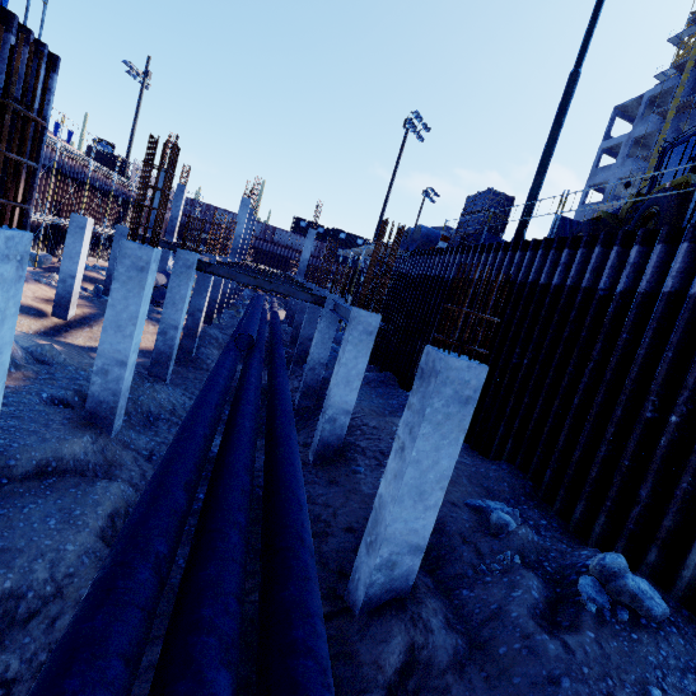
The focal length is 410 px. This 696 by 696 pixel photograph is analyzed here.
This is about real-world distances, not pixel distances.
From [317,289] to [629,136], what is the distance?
134 feet

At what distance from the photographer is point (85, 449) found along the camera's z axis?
815 cm

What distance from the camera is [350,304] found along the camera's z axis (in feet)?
106

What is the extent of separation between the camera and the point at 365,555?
5.39m

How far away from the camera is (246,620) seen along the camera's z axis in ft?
17.8

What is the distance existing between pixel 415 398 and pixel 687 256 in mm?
5677

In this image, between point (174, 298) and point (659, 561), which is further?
point (174, 298)

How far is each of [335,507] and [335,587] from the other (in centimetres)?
199

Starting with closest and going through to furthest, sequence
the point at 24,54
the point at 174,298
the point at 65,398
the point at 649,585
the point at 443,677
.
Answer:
the point at 443,677
the point at 649,585
the point at 24,54
the point at 65,398
the point at 174,298

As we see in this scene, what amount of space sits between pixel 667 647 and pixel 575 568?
1.38m

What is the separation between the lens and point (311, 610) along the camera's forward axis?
13.7 ft

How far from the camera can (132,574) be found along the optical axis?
159 inches

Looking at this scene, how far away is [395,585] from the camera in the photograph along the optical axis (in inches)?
204

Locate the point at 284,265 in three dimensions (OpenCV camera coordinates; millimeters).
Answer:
(-8669, -11510, 57308)

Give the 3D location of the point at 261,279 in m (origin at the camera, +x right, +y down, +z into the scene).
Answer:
(-2.90, -2.34, 14.09)

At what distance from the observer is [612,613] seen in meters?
5.01

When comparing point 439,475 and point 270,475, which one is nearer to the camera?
point 439,475

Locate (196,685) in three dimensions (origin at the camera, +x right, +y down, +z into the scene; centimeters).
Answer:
(-115, 258, 318)

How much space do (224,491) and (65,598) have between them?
236cm

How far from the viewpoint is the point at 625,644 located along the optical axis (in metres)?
4.64

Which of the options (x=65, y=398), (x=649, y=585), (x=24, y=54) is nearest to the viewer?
(x=649, y=585)

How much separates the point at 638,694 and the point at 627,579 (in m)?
1.43

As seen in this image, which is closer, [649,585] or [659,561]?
[649,585]
